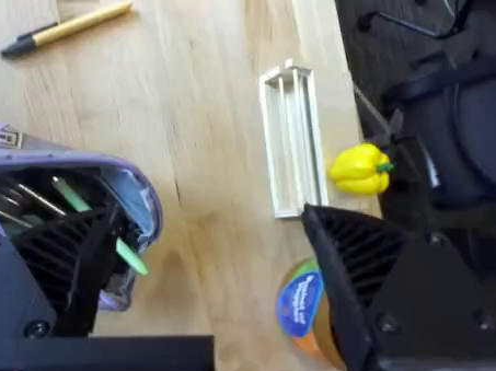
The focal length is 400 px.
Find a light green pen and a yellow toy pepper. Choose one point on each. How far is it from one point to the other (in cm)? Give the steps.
Light green pen: at (59, 184), depth ≈ 33.5 cm
Yellow toy pepper: at (361, 165), depth ≈ 43.3 cm
Gap across the image ≈ 29.1 cm
Depth gap = 43.3 - 33.5 = 9.8 cm
Straight-line distance = √(gap across the image² + depth gap²) = √(29.1² + 9.8²) = 30.7 cm
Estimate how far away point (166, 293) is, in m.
0.422
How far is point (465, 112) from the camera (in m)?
1.204
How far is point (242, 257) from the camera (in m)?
0.471
